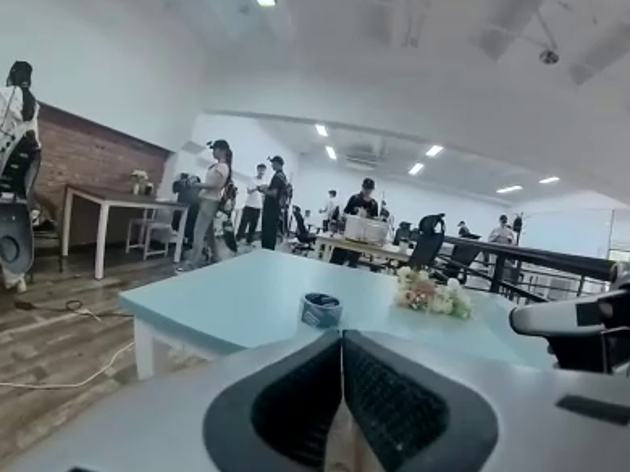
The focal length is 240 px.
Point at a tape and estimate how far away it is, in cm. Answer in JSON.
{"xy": [322, 312], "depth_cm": 45.5}
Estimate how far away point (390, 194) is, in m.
5.126
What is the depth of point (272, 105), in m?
3.072
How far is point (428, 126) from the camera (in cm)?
282.2
